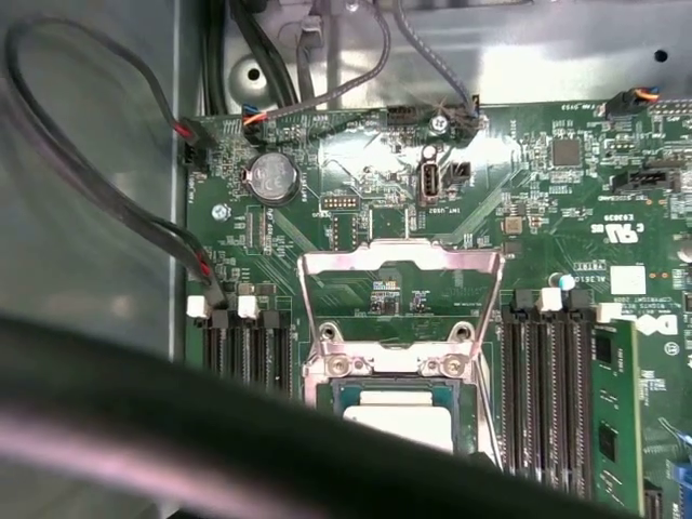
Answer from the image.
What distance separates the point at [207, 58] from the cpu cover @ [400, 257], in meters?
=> 0.136 meters.
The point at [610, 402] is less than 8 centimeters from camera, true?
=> No.
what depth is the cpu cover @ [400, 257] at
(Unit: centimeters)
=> 17.8 centimeters.
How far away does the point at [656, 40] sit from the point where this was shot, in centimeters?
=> 19.0 centimeters.
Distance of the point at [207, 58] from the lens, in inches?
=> 8.1 inches.
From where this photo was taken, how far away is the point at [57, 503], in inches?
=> 4.6 inches.
